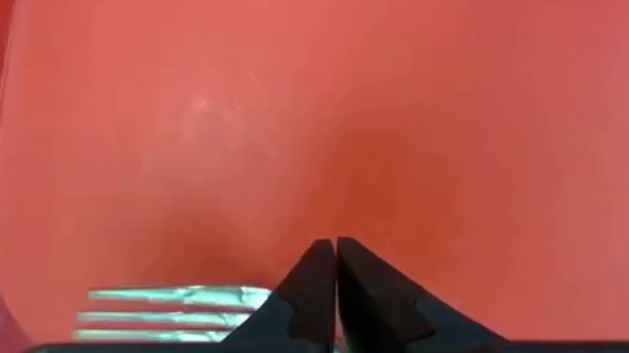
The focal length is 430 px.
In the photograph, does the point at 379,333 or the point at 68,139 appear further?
the point at 68,139

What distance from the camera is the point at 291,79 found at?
125 millimetres

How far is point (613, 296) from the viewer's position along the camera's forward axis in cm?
12.9

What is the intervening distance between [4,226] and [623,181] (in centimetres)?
18.5

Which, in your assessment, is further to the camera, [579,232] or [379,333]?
[579,232]

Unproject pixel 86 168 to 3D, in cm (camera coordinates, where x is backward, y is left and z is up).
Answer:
(-12.6, 6.9, 0.2)

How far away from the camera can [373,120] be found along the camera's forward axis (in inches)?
4.97

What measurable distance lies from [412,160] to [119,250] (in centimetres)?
9.2

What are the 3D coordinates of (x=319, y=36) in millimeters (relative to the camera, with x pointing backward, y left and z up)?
(-124, -1, 40)

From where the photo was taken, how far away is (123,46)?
4.87 inches

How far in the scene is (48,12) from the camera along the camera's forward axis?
12.2cm

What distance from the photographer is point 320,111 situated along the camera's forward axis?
0.126m

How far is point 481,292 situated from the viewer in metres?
0.129

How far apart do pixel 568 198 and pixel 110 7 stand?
0.145 meters

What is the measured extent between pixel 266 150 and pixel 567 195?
0.290ft

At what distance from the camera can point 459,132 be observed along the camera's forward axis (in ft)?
0.414

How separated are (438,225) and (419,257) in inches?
0.43

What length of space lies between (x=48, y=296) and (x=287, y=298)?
0.097 meters

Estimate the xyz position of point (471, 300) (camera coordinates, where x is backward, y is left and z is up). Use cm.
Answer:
(-12.9, -4.7, -3.7)

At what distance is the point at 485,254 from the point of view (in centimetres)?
12.7
